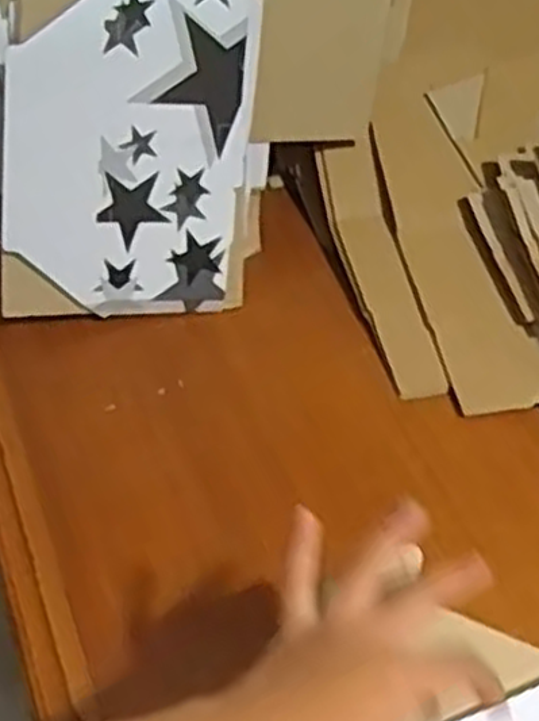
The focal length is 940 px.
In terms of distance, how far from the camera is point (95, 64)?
682 mm

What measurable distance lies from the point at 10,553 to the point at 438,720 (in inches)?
12.12

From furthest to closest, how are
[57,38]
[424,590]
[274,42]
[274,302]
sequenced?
[274,302] > [274,42] > [57,38] > [424,590]

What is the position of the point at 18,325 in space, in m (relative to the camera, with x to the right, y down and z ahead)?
(-0.205, -0.029, 0.758)

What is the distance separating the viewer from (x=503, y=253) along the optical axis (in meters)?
0.81

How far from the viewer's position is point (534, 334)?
78.8 cm

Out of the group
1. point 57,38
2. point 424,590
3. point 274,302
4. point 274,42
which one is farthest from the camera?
point 274,302

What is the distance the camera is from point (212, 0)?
0.69 m

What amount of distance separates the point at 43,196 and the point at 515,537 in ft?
1.41

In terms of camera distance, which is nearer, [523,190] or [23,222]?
[23,222]

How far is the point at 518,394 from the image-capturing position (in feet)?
2.52

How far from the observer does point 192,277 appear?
770 mm

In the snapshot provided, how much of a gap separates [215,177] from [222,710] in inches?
17.34

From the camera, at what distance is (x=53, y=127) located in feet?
2.28

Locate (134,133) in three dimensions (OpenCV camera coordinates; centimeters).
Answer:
(-10.5, -17.6, 71.0)

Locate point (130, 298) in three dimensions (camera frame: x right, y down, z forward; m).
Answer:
(-0.114, -0.051, 0.764)

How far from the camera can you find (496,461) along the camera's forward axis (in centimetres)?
74.4

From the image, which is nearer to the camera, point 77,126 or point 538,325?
point 77,126

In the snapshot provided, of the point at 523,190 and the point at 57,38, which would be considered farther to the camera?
the point at 523,190

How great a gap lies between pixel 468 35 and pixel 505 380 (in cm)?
34.4

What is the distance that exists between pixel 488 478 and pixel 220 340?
23.2 cm

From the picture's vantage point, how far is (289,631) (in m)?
0.46

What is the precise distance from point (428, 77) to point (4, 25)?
40.9 cm
